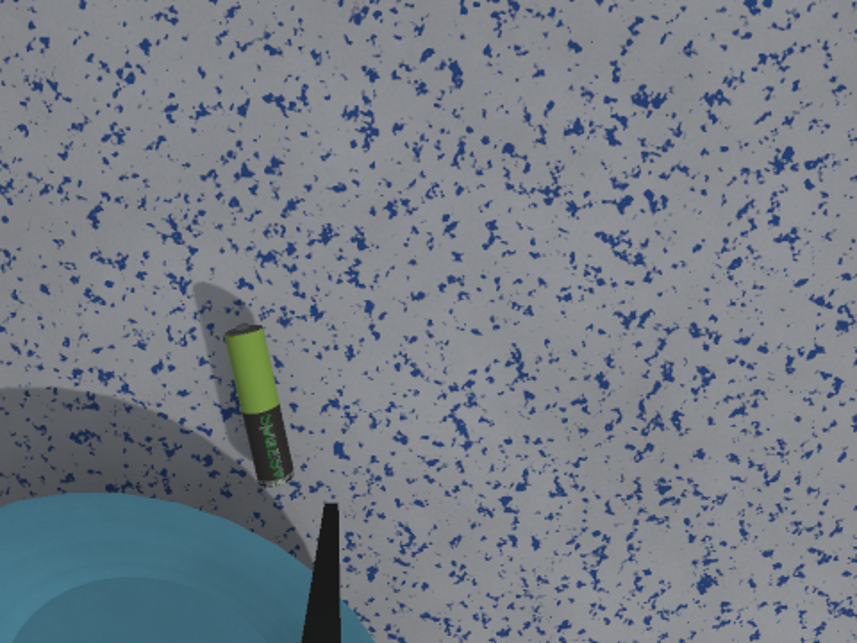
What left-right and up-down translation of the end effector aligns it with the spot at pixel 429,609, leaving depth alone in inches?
2.0 inches to the right, 2.8 inches down
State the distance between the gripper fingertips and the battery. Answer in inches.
About 2.6 inches
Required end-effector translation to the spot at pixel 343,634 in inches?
1.0 inches to the right, 2.6 inches down, 2.4 inches forward
